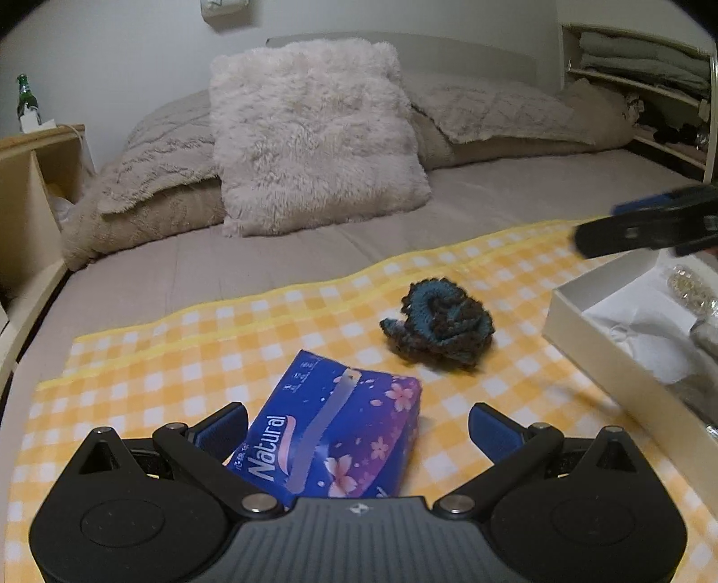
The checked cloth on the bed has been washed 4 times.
Depth reading at the blue tissue pack near (334,437)?
=> 0.157 meters, roughly.
Judging from the image, how far is the white box near (628,332) from the yellow checked cloth near (180,359)?
=> It's about 0.465 meters.
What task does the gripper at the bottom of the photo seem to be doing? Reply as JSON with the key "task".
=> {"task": "reaching for a blue floral pack on a bed"}
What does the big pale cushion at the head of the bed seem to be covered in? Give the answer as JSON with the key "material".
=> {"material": "fluffy faux fur"}
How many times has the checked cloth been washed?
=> 4 times
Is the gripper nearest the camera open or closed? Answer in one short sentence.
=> The gripper is open.
